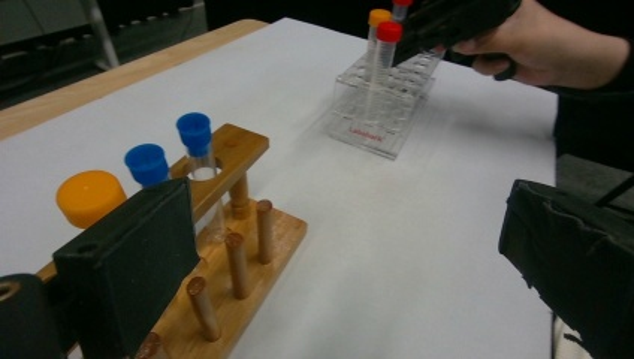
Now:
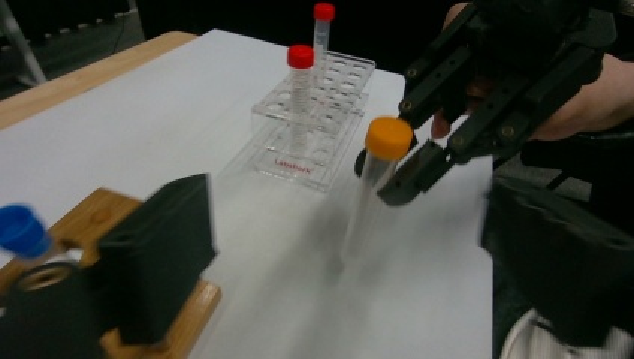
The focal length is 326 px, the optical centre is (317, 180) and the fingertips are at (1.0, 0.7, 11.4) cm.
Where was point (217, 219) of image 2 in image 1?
[297, 172]
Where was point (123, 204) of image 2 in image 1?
[247, 136]
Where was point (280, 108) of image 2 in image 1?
[360, 80]
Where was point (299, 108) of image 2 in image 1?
[378, 81]
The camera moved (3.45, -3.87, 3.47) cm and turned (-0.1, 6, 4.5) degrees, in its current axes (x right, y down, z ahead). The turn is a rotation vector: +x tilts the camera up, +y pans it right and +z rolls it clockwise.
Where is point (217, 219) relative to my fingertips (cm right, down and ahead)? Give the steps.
Same point in image 1: (297, 172)
Lens distortion: small
Corrected for the turn = (297, 172) rotated by (0.1, -6, -4.5) degrees = (262, 174)
Parallax in x = 262 − 217 = 45 px
Pixels from centre = 262 − 317 = -55 px
Depth = (focal length × move right − pixels from centre × move ahead) / parallax = (326 × 3.45 − (-55) × 3.47) / 45 = (1124.7 − (-190.85)) / 45 = 1315.55 / 45 = 29.2 cm
Right of the camera = (x − centre x) × depth / focal length = (217 − 317) × 29.2 / 326 = -9.0 cm
Down from the camera = (y − centre y) × depth / focal length = (219 − 180) × 29.2 / 326 = 3.5 cm
Offset = (right, down, depth) − fingertips = (-9.0, 3.5, 29.2) − (1.0, 0.7, 11.4) = (-10.0, 2.8, 17.8) cm
Would closing now pinch that exact spot? no
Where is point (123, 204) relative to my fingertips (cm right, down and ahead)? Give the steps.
Same point in image 1: (247, 136)
Lens distortion: small
Corrected for the turn = (247, 136) rotated by (0.1, -6, -4.5) degrees = (207, 141)
Parallax in x = 207 − 123 = 84 px
Pixels from centre = 207 − 317 = -110 px
Depth = (focal length × move right − pixels from centre × move ahead) / parallax = (326 × 3.45 − (-110) × 3.47) / 84 = (1124.7 − (-381.7)) / 84 = 1506.4 / 84 = 17.9 cm
Right of the camera = (x − centre x) × depth / focal length = (123 − 317) × 17.9 / 326 = -10.7 cm
Down from the camera = (y − centre y) × depth / focal length = (204 − 180) × 17.9 / 326 = 1.3 cm
Offset = (right, down, depth) − fingertips = (-10.7, 1.3, 17.9) − (1.0, 0.7, 11.4) = (-11.7, 0.6, 6.5) cm
Would closing now pinch that exact spot? no
